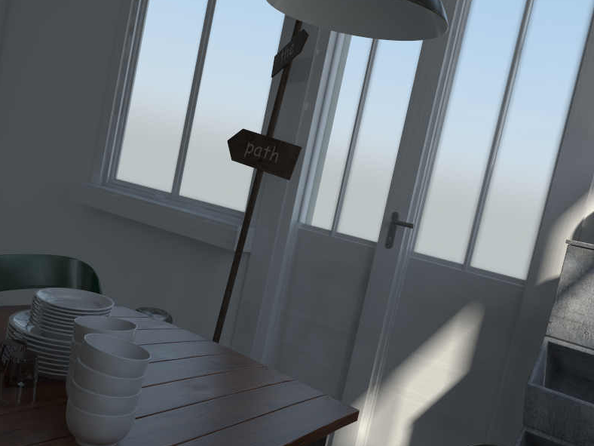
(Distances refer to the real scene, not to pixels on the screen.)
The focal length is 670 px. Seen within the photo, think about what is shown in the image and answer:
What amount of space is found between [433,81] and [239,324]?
1.63 m

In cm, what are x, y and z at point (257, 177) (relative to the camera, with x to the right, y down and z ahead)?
(-20, -23, 343)

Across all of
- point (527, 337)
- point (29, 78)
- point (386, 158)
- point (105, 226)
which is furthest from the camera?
point (29, 78)

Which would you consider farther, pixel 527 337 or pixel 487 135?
pixel 487 135

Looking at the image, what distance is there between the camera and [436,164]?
3.17 metres

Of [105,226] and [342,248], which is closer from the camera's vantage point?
[342,248]

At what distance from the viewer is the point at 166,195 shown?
4152 mm

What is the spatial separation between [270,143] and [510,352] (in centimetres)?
151

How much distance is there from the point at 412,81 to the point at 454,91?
22 centimetres

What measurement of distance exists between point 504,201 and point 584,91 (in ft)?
1.78

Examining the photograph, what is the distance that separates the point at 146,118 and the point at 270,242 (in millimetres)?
1360

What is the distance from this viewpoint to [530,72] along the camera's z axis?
2956 mm

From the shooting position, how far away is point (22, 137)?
500cm

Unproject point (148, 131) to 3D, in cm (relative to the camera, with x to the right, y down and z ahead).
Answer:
(-96, -59, 430)

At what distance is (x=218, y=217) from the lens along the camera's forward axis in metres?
3.84

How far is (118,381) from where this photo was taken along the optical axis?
129 centimetres

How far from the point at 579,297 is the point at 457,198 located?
1055mm

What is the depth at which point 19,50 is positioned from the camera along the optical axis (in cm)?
510

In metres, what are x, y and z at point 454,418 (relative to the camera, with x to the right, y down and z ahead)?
(0.71, 0.88, 3.02)

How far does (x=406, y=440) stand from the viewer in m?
3.14

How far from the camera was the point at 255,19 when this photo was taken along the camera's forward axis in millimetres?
3856

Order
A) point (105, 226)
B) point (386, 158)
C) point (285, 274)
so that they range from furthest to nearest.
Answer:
1. point (105, 226)
2. point (285, 274)
3. point (386, 158)
